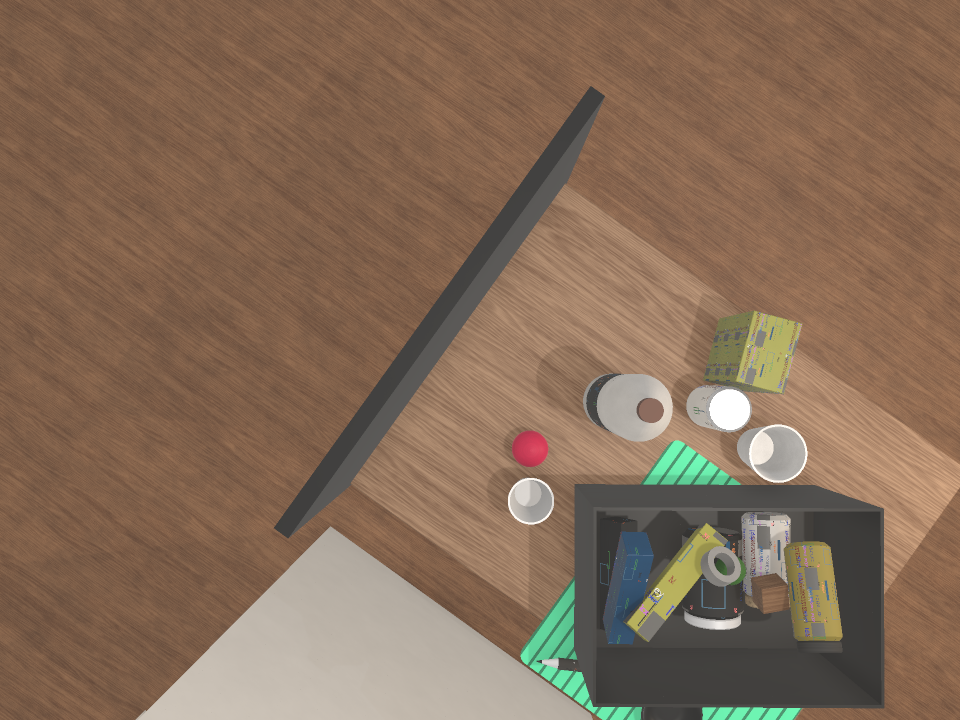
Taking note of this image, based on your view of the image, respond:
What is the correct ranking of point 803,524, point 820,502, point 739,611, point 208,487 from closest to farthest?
1. point 820,502
2. point 739,611
3. point 803,524
4. point 208,487

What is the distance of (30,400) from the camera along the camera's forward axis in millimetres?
2086

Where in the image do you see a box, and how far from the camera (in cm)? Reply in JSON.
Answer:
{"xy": [753, 352], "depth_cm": 111.9}

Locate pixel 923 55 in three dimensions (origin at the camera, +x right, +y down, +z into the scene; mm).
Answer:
(1141, -784, 2090)

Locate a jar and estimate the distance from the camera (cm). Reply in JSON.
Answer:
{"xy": [813, 597], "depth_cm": 107.0}

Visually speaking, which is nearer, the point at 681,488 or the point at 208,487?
the point at 681,488

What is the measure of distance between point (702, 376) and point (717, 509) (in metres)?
0.283

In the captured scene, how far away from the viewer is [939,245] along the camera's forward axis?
208.2 cm

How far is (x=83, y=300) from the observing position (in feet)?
6.854

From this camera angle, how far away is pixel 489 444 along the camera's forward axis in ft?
4.221

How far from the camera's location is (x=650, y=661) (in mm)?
1216

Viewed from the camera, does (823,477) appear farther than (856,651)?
Yes

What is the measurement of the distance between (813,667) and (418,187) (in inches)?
56.05

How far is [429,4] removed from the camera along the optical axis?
209.7cm

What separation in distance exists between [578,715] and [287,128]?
164.6 centimetres

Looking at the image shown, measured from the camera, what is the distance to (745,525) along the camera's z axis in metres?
1.187

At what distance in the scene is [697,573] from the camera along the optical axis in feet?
3.711

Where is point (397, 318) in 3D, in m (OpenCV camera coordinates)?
(-0.212, -0.107, 2.085)

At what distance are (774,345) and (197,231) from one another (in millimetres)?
1525
